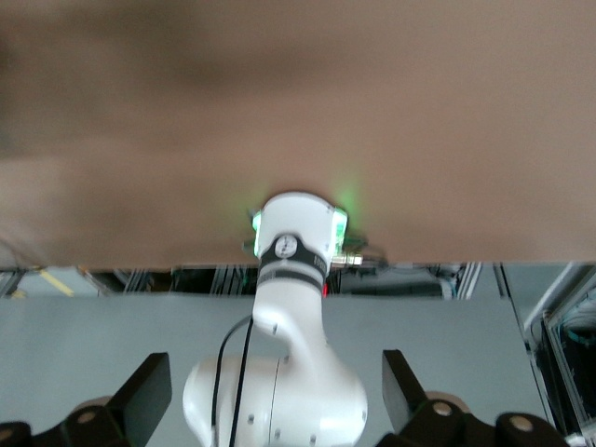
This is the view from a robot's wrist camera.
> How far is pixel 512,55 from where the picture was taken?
43.5 cm
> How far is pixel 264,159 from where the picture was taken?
60.8 cm
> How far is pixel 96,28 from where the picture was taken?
46.3 cm
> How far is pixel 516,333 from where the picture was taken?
121.1 cm
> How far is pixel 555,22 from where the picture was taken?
40.4 cm
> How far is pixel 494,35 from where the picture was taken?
42.1 cm
